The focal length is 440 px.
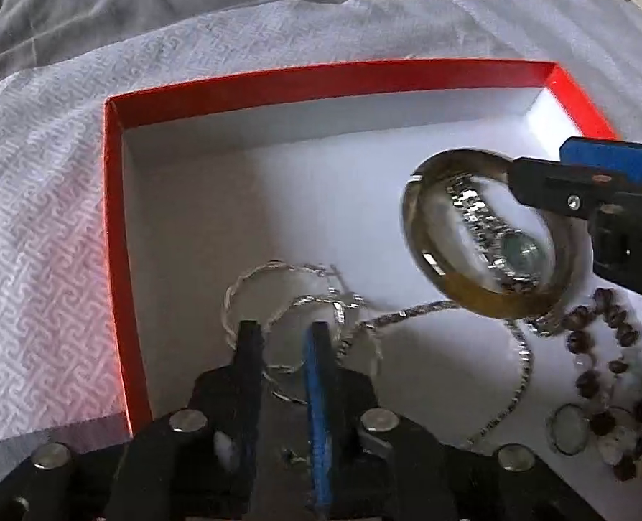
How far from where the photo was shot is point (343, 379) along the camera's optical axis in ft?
0.316

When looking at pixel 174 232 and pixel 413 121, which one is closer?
pixel 174 232

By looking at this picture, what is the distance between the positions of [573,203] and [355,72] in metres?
0.094

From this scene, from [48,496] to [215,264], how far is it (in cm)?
10.0

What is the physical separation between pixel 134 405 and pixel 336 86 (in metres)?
0.130

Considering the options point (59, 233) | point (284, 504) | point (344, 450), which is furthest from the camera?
point (59, 233)

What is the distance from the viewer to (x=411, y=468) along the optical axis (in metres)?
0.068

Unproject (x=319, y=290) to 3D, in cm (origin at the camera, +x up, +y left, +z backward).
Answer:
(-1.0, 0.0, -14.9)

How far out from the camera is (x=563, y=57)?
26.1cm

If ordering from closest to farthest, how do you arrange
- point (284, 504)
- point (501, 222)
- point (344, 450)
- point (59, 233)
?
point (344, 450)
point (284, 504)
point (59, 233)
point (501, 222)

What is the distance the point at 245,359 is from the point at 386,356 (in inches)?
2.33

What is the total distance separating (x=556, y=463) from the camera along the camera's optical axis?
0.435ft

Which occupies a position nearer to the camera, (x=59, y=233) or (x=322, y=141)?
(x=59, y=233)

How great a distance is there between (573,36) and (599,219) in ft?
0.915

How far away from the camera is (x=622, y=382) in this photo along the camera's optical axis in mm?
149

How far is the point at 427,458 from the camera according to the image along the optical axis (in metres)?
0.071

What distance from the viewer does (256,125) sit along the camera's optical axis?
6.37 inches

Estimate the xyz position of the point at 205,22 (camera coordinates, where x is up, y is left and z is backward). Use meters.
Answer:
(0.130, 0.062, -0.212)

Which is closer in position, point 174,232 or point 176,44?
point 174,232

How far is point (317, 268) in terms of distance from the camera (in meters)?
0.153

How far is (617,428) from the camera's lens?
0.450ft

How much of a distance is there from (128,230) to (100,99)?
9.7cm

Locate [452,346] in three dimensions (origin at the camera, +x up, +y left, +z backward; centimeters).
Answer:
(-3.1, -4.6, -14.8)
